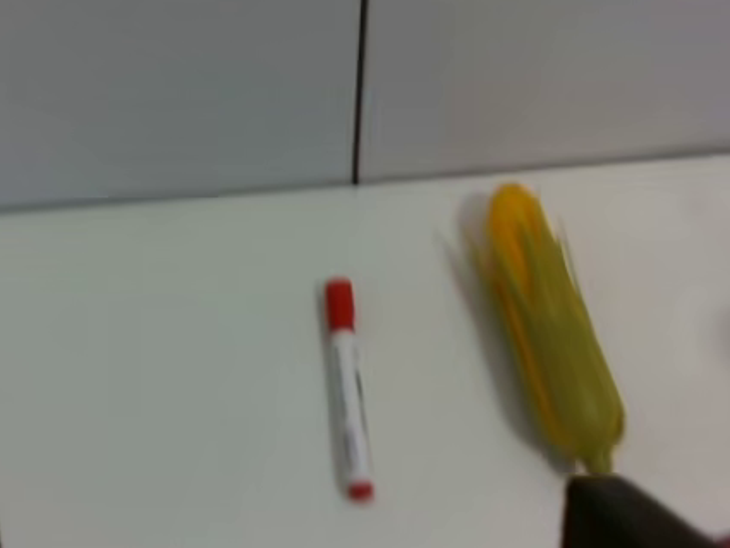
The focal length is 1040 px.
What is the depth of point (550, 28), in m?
0.585
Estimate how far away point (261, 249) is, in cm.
69.3
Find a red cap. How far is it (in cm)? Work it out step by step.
Location: (339, 289)
Edges: (337, 278), (341, 328)
Size in pixels = sqrt((341 - 337)^2 + (328 - 278)^2) = 50 px
Physical size ≈ 3.3 cm
Depth = focal length * physical size / size in pixels = 1040 * 3.3 / 50 = 68.6 cm
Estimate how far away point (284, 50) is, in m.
0.602
